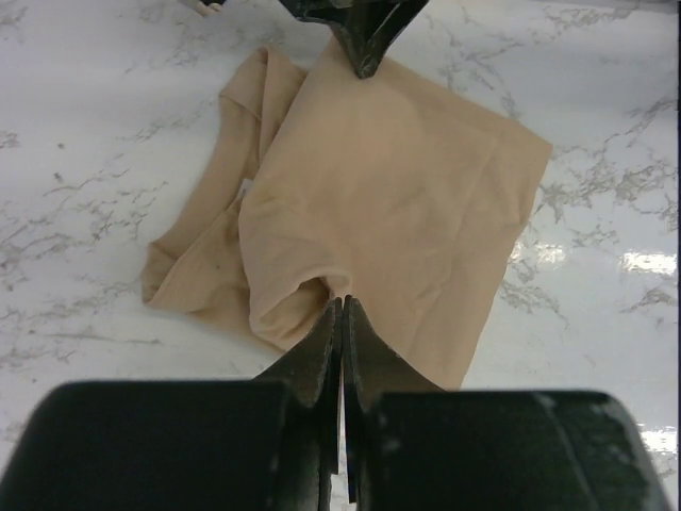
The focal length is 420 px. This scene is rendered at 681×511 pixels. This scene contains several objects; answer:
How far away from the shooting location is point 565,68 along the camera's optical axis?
375 millimetres

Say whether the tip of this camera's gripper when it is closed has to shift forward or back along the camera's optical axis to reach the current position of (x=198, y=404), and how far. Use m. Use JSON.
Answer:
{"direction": "back", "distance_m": 0.116}

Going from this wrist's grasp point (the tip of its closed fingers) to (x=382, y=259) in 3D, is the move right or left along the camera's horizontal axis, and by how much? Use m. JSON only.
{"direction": "right", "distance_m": 0.029}

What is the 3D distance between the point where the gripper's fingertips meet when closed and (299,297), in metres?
0.150

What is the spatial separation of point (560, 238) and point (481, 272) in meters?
0.091

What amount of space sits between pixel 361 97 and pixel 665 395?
0.354 m

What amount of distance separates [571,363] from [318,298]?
0.221 metres

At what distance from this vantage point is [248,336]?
12.05 inches

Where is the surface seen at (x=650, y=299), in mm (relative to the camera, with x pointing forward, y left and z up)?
(357, -263, -37)

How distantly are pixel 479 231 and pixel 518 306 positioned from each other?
0.076 meters

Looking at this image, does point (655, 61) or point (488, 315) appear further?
point (655, 61)

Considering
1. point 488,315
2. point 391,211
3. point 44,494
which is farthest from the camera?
point 488,315

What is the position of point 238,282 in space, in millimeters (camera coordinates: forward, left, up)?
(306, 79, -19)

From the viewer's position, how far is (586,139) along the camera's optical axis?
369 millimetres

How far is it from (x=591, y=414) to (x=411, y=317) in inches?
11.07

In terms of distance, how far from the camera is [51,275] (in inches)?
12.78

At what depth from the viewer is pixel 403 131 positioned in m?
0.329

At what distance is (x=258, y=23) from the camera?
358 mm

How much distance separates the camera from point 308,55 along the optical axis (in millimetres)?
359

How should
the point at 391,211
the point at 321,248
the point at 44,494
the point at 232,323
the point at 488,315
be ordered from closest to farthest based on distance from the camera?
the point at 44,494 < the point at 321,248 < the point at 232,323 < the point at 391,211 < the point at 488,315

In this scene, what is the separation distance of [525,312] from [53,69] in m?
0.441

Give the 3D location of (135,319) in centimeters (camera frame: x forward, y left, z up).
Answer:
(32.5, 16.5, -4.9)

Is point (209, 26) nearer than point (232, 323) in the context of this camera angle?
No

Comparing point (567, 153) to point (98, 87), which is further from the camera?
point (567, 153)

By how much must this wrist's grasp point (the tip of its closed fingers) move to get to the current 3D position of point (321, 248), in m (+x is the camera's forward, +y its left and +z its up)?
(0.124, 0.014, 0.024)

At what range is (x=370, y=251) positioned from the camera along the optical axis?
0.318m

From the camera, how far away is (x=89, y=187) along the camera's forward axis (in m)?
0.334
